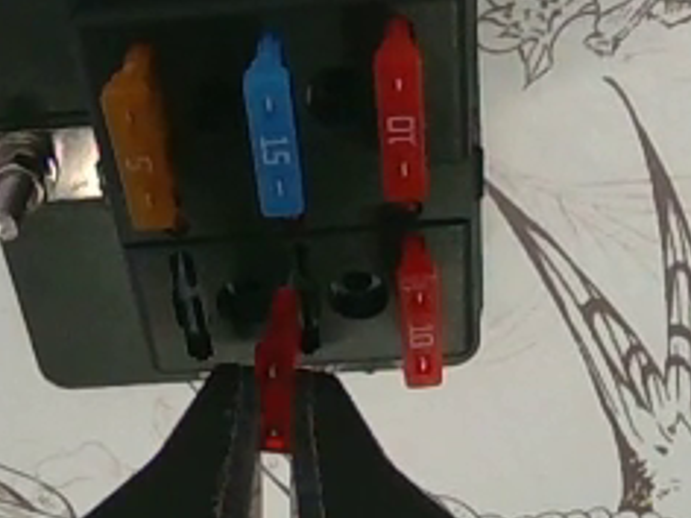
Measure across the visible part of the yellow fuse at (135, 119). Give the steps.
True size: about 2.1 cm
Endpoints: (123, 60), (159, 228)
Apparent size = sqrt((159 - 123)^2 + (228 - 60)^2) = 172 px
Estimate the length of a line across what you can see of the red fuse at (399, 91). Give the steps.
True size: about 2.1 cm
Endpoints: (394, 19), (407, 202)
Apparent size = sqrt((407 - 394)^2 + (202 - 19)^2) = 183 px
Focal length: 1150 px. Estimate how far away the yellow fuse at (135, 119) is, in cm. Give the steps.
Distance from the camera = focal length * true size / apparent size = 1150 * 2.1 / 172 = 14.0 cm
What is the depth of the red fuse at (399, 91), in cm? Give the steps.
Distance from the camera = focal length * true size / apparent size = 1150 * 2.1 / 183 = 13.2 cm
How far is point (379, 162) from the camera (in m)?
0.140
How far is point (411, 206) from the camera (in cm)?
14.5
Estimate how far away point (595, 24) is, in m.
0.152
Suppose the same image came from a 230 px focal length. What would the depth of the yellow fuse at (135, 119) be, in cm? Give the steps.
Distance from the camera = focal length * true size / apparent size = 230 * 2.1 / 172 = 2.8 cm
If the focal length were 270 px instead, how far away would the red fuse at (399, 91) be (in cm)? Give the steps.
Distance from the camera = focal length * true size / apparent size = 270 * 2.1 / 183 = 3.1 cm
